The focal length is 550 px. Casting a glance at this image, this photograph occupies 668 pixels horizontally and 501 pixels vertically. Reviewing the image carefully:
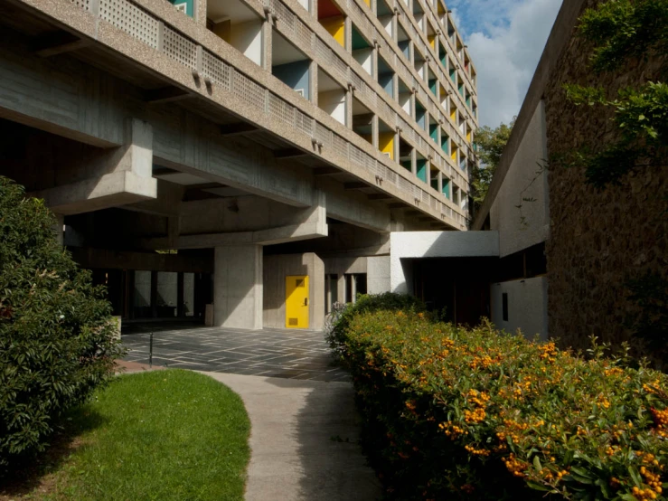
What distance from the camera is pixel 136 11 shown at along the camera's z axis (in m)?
10.7

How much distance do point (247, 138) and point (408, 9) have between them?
1932cm

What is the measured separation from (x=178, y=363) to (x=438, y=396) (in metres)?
10.8

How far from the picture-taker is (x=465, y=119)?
155ft

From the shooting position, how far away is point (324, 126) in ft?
60.1

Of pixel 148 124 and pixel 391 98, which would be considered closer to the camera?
pixel 148 124

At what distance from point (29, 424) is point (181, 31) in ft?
31.5

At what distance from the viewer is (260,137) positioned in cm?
1617

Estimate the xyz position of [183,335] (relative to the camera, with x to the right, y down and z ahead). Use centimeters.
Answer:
(-540, 302, 1959)

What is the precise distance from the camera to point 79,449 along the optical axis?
5758mm

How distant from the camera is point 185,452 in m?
5.83

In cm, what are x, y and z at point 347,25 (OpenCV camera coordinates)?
(55, -906, 2209)

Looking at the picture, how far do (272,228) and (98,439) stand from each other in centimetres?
1614

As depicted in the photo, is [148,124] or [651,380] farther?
[148,124]

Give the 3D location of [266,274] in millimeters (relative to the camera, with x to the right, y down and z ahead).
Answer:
(-3071, 1085, 24812)

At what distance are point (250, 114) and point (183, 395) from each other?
8.06 meters

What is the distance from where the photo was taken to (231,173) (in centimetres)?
1569

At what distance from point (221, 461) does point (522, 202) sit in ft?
30.6

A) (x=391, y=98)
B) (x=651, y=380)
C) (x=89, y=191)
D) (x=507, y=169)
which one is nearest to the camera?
(x=651, y=380)

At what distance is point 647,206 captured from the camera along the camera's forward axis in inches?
234

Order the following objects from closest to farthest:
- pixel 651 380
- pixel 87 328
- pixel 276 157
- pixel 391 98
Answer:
pixel 651 380
pixel 87 328
pixel 276 157
pixel 391 98

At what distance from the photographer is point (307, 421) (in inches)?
294

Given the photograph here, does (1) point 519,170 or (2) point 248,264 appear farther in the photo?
(2) point 248,264
